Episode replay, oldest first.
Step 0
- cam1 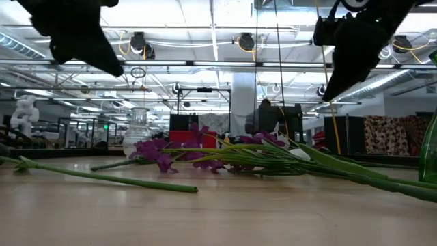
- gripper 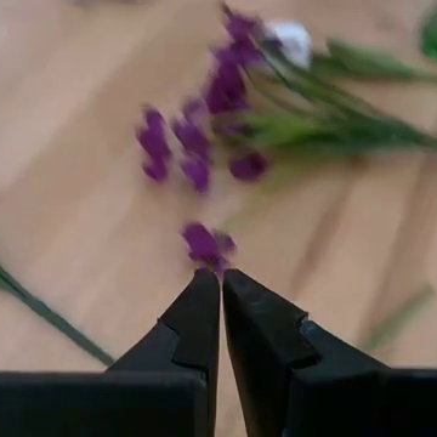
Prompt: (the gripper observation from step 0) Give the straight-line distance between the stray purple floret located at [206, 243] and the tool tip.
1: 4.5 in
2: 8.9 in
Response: 1: 4.5 in

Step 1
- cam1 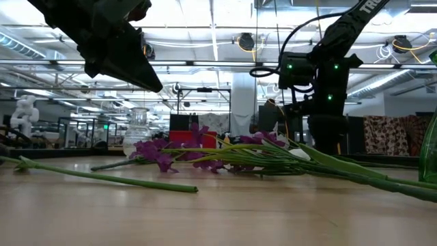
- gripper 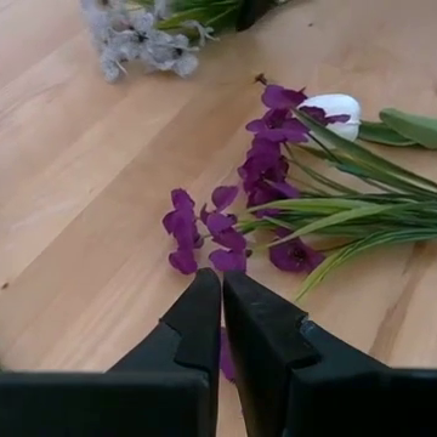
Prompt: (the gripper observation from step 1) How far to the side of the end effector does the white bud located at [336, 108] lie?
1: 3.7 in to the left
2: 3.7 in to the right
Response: 2: 3.7 in to the right

